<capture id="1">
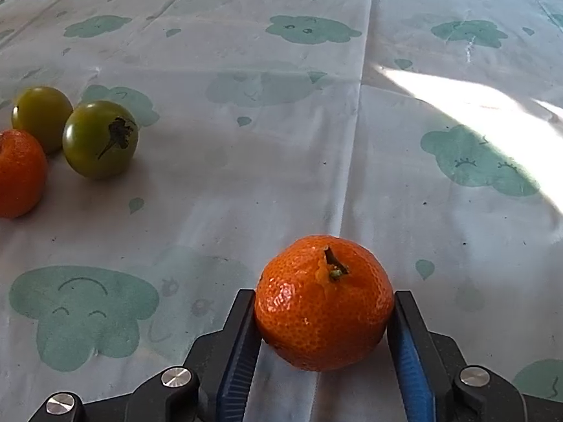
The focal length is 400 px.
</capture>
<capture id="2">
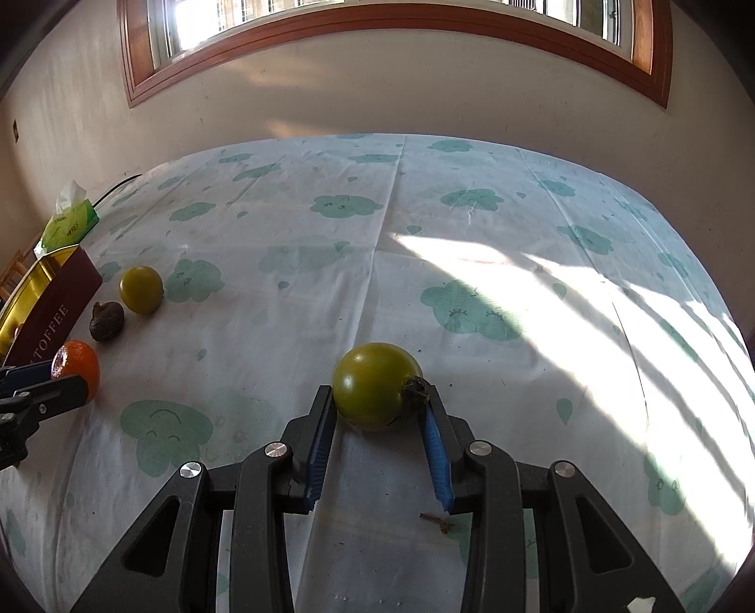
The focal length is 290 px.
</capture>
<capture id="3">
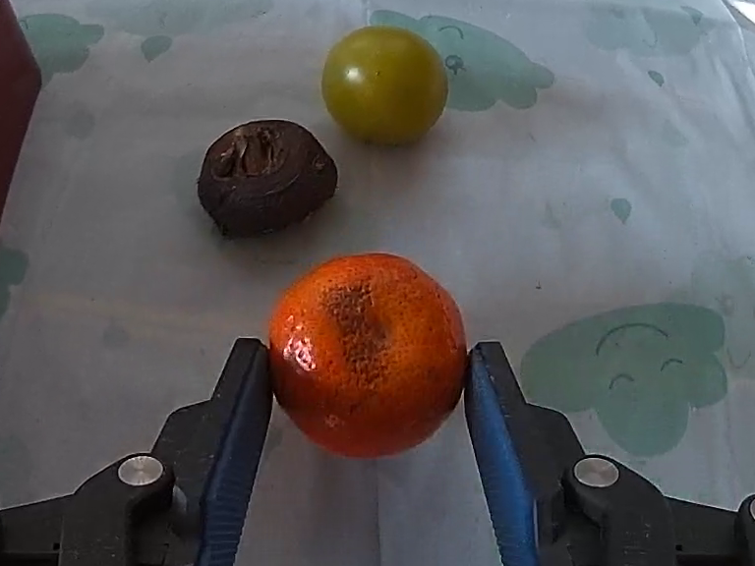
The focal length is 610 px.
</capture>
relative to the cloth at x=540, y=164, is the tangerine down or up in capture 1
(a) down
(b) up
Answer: a
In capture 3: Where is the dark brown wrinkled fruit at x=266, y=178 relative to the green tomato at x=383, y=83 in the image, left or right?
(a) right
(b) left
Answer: b
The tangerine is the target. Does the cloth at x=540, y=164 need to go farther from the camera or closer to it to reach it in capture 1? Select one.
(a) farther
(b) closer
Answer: b
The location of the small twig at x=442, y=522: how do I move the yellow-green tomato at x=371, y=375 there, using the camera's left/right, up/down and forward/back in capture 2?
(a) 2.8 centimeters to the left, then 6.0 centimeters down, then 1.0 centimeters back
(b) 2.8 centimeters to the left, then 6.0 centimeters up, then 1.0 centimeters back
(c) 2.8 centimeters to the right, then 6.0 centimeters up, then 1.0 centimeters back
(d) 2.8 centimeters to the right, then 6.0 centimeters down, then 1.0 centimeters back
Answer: d
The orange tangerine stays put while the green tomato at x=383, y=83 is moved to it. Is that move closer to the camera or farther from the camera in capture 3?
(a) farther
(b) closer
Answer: b
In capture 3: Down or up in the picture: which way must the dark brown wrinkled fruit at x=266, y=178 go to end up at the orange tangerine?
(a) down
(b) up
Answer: a
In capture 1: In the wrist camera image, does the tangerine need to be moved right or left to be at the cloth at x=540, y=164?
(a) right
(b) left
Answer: a
